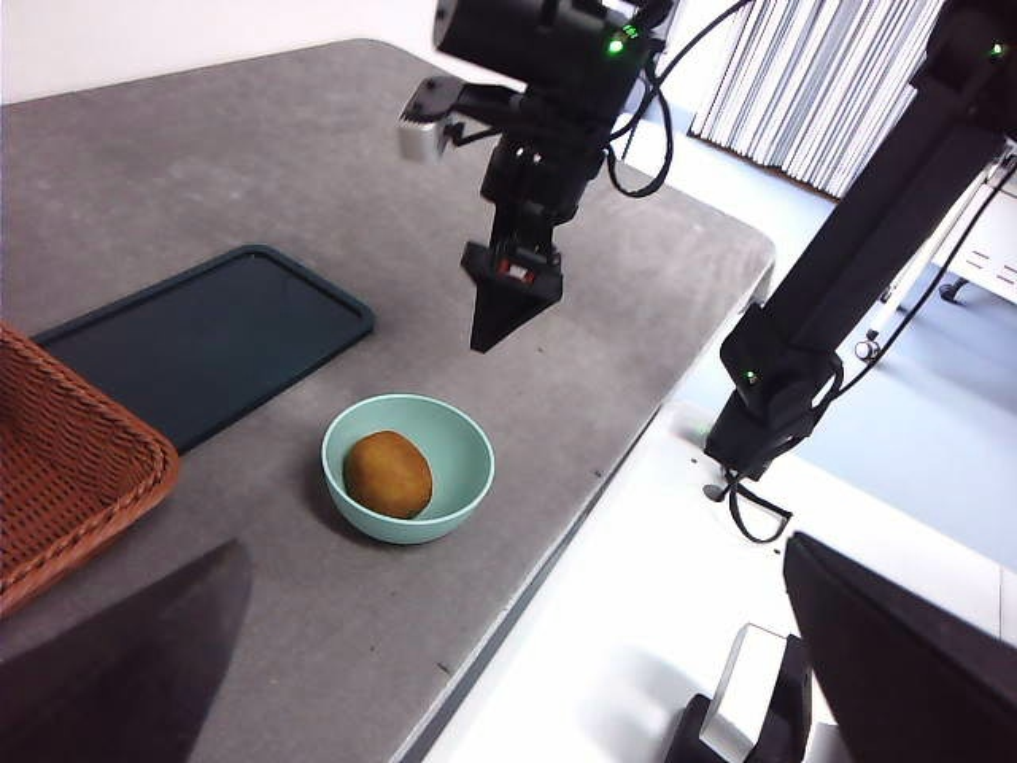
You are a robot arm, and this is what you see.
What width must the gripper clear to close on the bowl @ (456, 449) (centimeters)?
About 12.0 cm

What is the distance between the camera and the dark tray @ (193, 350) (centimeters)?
About 59.8 cm

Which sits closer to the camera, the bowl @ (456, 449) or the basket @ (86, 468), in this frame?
The basket

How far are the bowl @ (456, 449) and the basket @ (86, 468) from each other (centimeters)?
About 24.5 cm

